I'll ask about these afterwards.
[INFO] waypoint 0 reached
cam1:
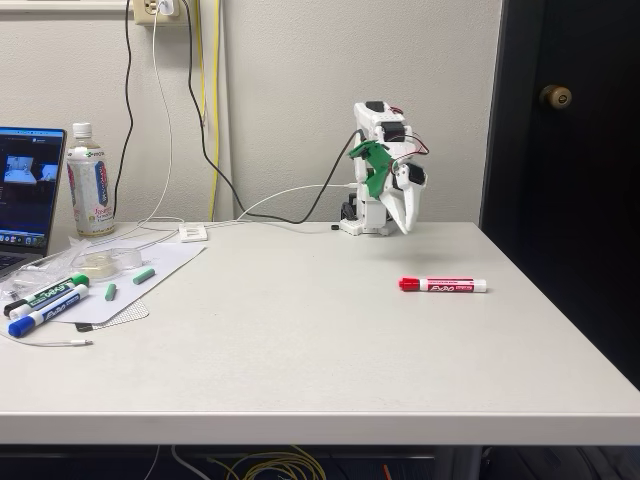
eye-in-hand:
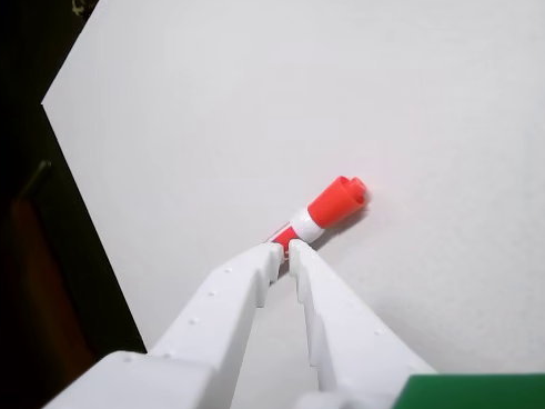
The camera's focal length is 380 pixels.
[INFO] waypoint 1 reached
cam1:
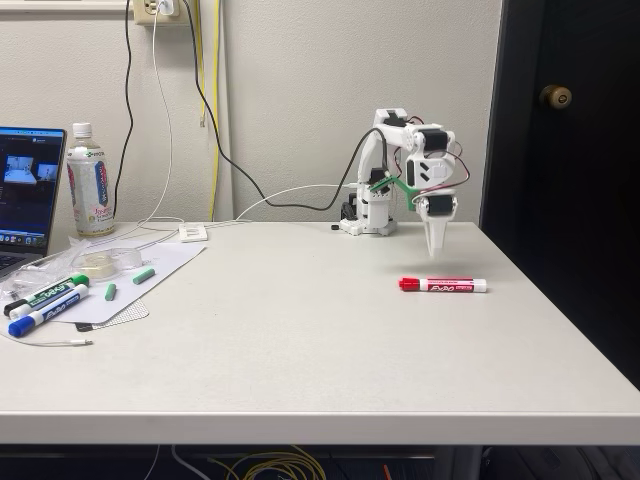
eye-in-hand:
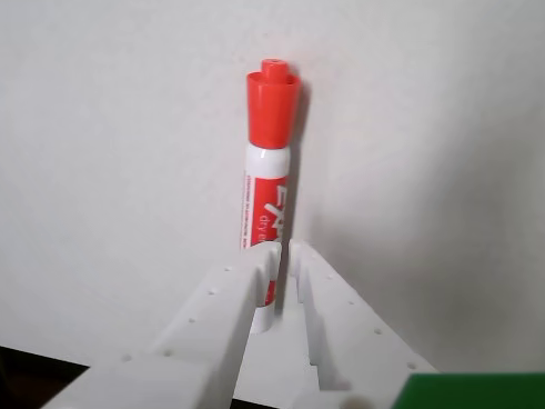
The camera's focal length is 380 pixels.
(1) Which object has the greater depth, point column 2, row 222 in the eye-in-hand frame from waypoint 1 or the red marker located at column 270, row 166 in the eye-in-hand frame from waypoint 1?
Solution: point column 2, row 222 in the eye-in-hand frame from waypoint 1
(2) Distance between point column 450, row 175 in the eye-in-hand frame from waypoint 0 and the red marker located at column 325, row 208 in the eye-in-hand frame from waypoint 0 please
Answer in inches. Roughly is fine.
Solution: 2 inches
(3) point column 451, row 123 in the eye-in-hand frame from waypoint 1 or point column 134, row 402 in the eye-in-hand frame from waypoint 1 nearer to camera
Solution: point column 134, row 402 in the eye-in-hand frame from waypoint 1
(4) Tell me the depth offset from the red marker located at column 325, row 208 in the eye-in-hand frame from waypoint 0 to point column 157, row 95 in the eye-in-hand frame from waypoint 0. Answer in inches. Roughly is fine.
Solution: 4 inches
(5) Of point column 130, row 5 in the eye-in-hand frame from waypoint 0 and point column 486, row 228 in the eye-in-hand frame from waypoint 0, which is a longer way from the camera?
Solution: point column 130, row 5 in the eye-in-hand frame from waypoint 0
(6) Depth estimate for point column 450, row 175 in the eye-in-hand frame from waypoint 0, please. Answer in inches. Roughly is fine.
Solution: 7 inches
